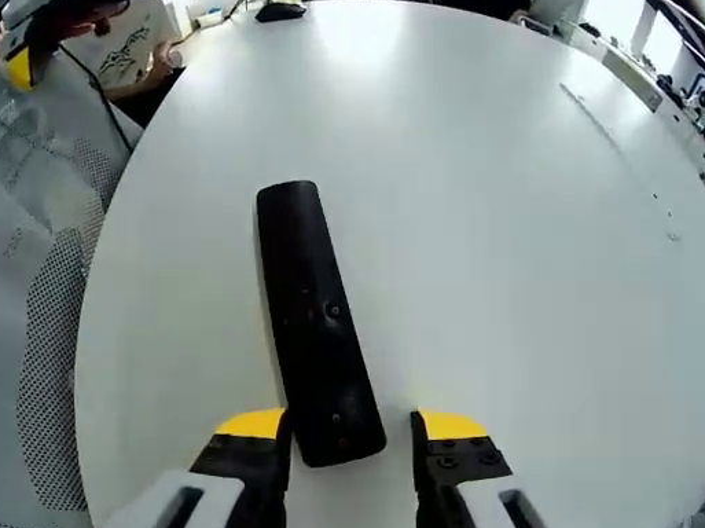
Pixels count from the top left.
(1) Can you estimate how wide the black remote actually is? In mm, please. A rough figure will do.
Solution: About 38 mm.
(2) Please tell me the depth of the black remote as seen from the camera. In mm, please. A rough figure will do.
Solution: About 117 mm.
